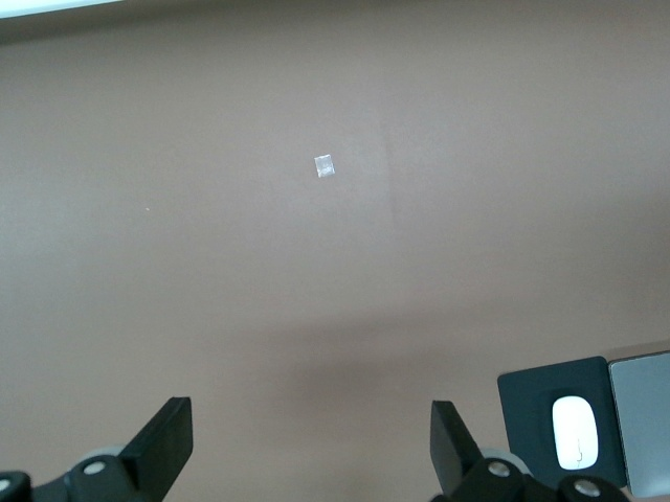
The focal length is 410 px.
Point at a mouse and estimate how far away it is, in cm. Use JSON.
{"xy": [576, 431], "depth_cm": 59.0}
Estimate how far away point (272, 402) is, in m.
0.63
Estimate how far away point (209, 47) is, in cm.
59.7
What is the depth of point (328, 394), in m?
0.62
